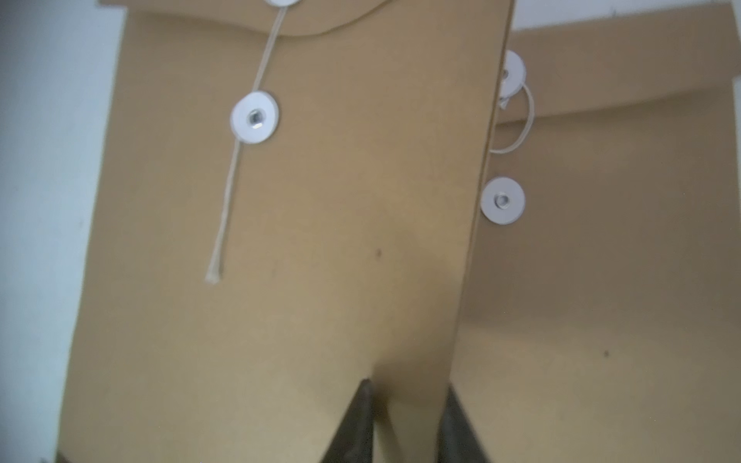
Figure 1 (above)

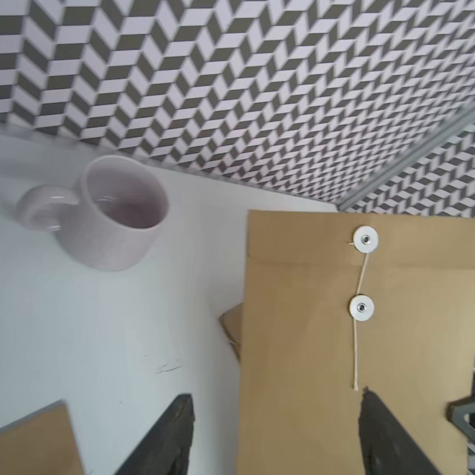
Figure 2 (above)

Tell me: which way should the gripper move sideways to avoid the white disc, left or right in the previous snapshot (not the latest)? Left.
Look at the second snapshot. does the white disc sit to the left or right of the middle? Right.
